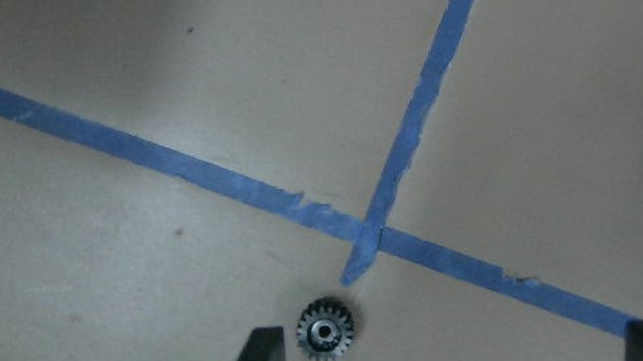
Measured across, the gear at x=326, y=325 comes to 2.2 centimeters.
